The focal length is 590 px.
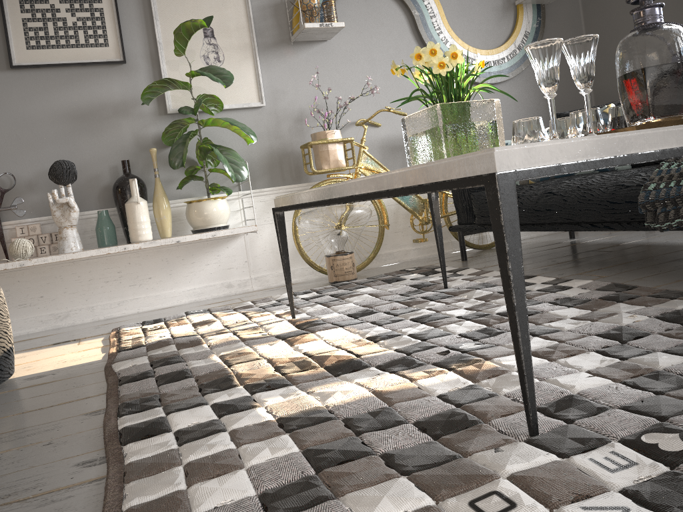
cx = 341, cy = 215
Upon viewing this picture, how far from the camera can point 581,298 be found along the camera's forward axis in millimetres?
2008

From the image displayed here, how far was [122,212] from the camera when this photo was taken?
3151mm

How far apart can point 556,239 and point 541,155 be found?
314 cm

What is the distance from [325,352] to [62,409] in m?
0.74

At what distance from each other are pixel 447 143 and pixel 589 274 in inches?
49.1

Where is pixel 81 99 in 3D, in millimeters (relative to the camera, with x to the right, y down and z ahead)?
(-1427, -641, 3242)

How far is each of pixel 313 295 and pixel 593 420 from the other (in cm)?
198

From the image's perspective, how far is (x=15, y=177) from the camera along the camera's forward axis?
10.2 ft

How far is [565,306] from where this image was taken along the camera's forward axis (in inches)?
76.0

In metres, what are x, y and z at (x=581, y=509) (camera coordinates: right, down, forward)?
(0.30, 0.37, 0.74)

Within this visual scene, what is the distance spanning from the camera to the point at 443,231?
4.04 meters

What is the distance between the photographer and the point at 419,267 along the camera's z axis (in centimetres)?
334

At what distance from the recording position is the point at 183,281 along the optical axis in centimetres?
341

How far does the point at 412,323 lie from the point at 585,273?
1013 millimetres

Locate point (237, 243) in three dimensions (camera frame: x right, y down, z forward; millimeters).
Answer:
(-623, 163, 3524)

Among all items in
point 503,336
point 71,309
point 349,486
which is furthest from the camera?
point 71,309

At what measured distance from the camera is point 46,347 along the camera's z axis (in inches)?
103

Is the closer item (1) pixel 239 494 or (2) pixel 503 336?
(1) pixel 239 494

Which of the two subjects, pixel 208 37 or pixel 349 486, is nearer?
pixel 349 486

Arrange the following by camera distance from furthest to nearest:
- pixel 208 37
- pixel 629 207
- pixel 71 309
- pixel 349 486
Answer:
pixel 208 37 → pixel 71 309 → pixel 629 207 → pixel 349 486

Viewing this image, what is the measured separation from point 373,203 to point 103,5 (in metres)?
1.90

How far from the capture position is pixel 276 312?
2.54m

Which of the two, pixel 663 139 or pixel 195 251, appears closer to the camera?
pixel 663 139
